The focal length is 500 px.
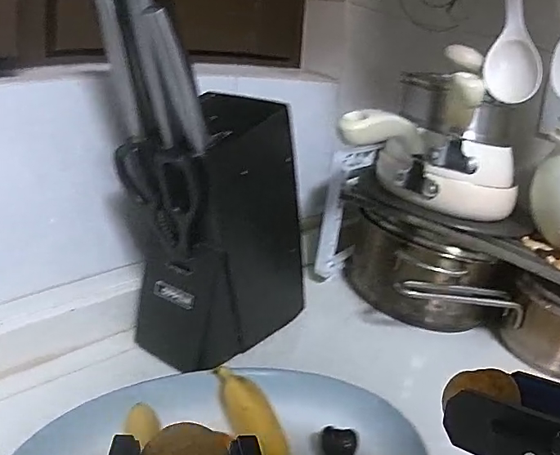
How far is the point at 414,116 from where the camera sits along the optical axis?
554mm

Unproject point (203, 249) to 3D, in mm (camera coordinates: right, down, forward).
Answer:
(-60, 17, 393)

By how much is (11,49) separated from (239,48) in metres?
0.308

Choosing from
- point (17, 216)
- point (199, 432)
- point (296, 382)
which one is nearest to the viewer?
point (199, 432)

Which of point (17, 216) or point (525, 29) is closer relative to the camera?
point (17, 216)

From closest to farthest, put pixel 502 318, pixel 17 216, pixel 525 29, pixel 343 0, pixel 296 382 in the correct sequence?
pixel 17 216 → pixel 296 382 → pixel 525 29 → pixel 502 318 → pixel 343 0

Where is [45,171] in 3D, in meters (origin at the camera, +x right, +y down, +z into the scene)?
(-0.186, -0.051, 0.375)

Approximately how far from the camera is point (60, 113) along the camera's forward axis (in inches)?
14.52

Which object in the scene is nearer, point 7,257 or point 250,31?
point 7,257

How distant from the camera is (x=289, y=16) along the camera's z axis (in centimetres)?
63.3

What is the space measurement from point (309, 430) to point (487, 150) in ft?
1.164

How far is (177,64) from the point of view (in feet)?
1.001

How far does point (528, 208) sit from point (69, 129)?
52.8 cm

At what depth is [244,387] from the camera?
14.32 inches

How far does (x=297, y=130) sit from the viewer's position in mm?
606

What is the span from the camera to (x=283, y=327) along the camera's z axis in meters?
0.526

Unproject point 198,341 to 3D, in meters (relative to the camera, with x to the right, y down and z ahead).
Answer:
(-0.068, 0.096, 0.410)

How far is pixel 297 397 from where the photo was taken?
0.396m

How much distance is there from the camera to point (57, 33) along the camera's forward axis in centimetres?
40.9

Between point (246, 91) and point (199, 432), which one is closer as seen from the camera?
point (199, 432)

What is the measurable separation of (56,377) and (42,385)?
0.054 ft

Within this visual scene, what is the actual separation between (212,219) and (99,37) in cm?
22.8

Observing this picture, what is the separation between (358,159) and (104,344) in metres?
0.364
